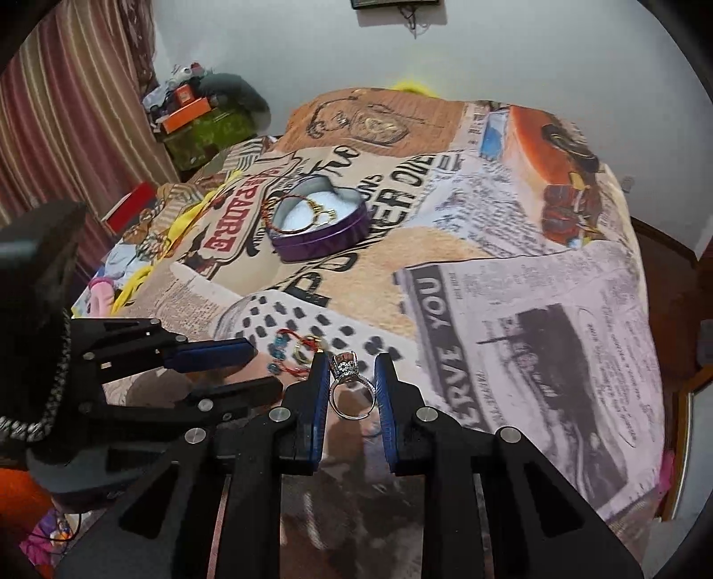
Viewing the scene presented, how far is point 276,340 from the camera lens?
18.5cm

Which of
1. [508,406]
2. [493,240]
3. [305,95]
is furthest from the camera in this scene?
[305,95]

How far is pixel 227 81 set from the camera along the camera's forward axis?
1.11m

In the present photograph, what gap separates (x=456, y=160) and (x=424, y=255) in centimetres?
23.5

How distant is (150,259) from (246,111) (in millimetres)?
1315

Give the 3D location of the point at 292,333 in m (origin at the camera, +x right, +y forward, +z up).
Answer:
(-0.039, 0.188, -0.027)

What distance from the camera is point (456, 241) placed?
22.2 cm

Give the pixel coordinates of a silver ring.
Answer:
[350, 386]

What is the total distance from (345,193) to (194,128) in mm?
1468

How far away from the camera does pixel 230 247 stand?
12.45 inches

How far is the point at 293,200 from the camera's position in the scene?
11.84 inches

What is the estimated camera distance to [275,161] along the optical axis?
495mm

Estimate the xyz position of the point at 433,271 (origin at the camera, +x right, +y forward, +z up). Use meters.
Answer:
(0.066, 0.204, 0.018)

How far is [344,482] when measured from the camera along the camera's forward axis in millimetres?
109

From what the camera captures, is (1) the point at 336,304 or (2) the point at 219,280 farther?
(2) the point at 219,280

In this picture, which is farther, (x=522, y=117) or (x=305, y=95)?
(x=305, y=95)

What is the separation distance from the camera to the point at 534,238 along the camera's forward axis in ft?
0.77

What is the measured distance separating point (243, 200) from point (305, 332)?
0.877ft
